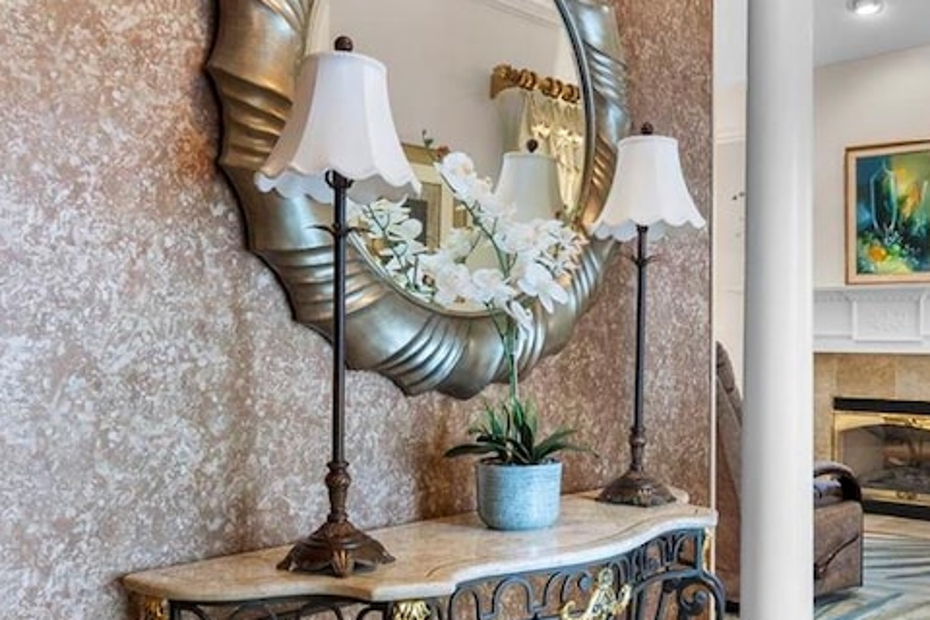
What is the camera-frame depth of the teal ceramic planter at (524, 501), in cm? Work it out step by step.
Edge pixels: (476, 496), (561, 496)
Physical size across the view ≈ 17.5 cm
Size in pixels = 561 − 476 = 85 px
Focal length ≈ 1050 px
Depth = focal length × physical size ÷ size in pixels = 1050 × 17.5 ÷ 85 = 216.2 cm
